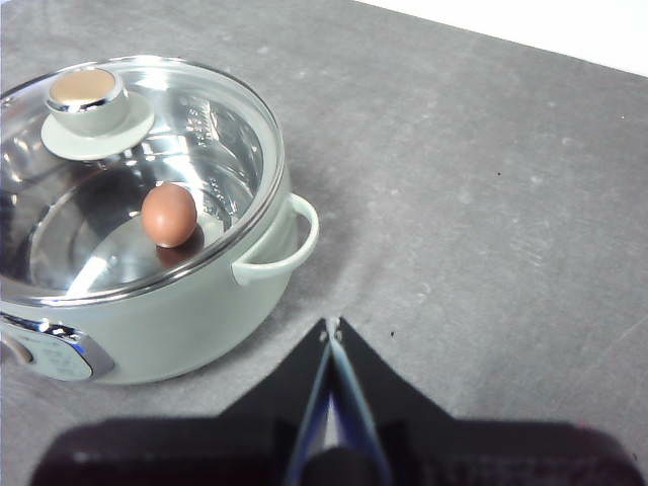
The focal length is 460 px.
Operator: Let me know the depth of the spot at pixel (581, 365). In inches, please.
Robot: 14.8 in from the camera.
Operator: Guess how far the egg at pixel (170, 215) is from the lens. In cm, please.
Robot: Looks like 36.0 cm.
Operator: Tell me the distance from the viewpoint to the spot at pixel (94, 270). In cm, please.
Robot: The spot at pixel (94, 270) sits about 40.0 cm away.
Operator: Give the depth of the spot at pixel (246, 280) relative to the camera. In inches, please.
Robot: Roughly 11.7 in.
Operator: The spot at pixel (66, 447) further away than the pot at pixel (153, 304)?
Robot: No.
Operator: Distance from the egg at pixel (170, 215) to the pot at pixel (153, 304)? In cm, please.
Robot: It comes to 11.2 cm.
